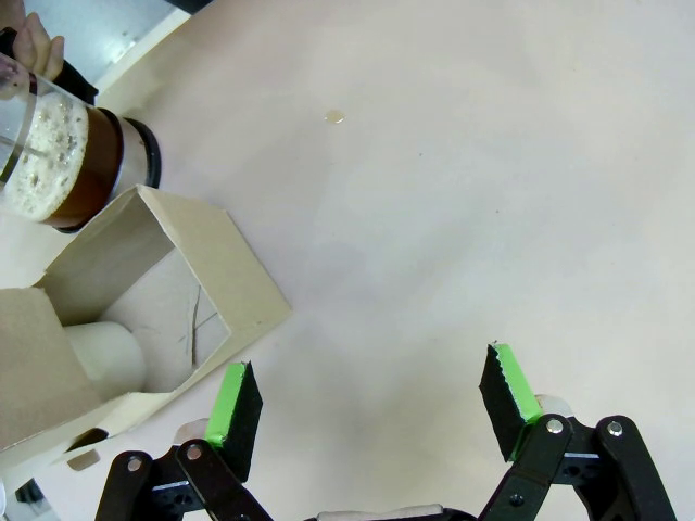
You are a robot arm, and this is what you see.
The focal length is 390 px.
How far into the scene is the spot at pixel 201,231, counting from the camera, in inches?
7.6 in
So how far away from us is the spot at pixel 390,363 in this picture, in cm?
23.5 cm
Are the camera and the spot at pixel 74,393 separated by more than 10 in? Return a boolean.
false
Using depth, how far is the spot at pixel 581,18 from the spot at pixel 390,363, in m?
0.294 m
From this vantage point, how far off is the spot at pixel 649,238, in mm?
211 mm
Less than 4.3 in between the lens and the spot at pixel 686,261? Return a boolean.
false
